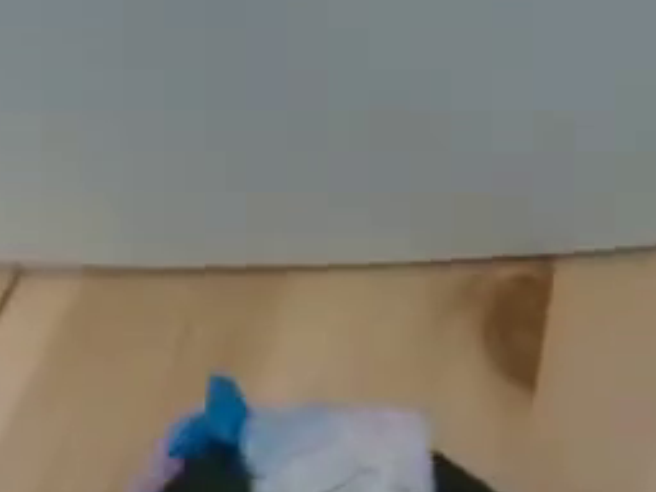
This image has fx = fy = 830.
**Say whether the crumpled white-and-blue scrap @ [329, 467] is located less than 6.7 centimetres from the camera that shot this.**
no

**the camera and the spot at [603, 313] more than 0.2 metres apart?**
no

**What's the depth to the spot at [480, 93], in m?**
0.128

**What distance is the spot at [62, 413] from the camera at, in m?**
0.136

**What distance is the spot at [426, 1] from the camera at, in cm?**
11.6

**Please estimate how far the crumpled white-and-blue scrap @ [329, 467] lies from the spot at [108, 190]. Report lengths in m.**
0.077

